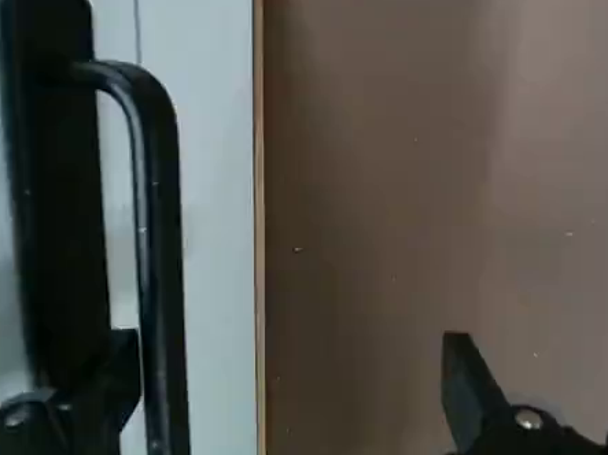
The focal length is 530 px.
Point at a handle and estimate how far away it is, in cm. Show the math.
Location: (164, 243)
Endpoints: (114, 62), (190, 438)
Size in the image = √((190 − 114)² + (438 − 62)²) = 384 px
True size ≈ 9.4 cm
Distance = focal length × true size ÷ size in the image = 530 × 9.4 ÷ 384 = 13.0 cm
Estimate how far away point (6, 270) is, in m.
0.127
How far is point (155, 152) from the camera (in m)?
0.116
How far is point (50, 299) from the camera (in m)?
0.135
